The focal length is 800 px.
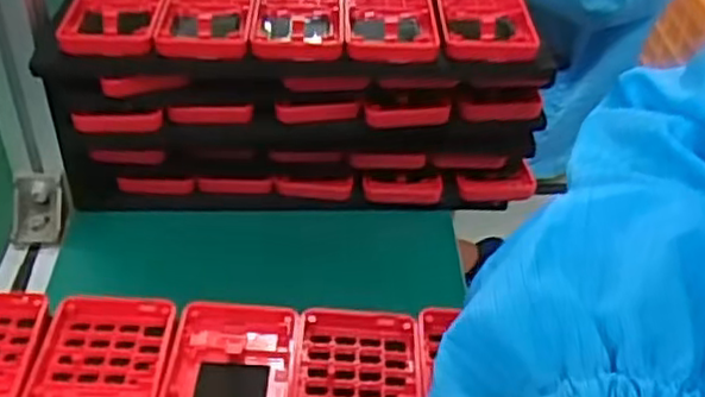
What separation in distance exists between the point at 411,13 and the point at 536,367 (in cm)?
39.2

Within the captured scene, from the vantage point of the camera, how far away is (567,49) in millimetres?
986

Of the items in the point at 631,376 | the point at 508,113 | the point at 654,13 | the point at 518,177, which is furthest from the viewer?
the point at 654,13

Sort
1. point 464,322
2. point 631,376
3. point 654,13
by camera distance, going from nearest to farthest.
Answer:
1. point 631,376
2. point 464,322
3. point 654,13

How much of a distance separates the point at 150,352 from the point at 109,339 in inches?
0.94

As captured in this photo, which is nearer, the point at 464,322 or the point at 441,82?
the point at 464,322

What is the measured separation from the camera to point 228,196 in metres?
0.629

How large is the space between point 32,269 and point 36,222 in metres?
0.035

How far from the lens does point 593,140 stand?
1.040ft

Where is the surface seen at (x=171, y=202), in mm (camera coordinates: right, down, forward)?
(-143, 3, 629)

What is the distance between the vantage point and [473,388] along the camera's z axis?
0.772 ft

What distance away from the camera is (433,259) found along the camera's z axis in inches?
26.89

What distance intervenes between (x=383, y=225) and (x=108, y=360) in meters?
0.292

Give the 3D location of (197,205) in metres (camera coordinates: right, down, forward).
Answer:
(-0.122, 0.005, 0.631)

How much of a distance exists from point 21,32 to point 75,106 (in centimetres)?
6.0

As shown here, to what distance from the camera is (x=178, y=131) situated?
0.570 metres

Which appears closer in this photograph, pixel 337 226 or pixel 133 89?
pixel 133 89

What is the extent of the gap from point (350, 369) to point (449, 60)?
22.3 centimetres

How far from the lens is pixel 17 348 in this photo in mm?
406

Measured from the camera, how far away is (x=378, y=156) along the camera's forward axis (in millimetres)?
611

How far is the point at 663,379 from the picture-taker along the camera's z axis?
206 millimetres

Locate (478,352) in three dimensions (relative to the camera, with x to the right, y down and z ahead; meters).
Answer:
(0.037, 0.045, 0.238)

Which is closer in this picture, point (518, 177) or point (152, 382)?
point (152, 382)
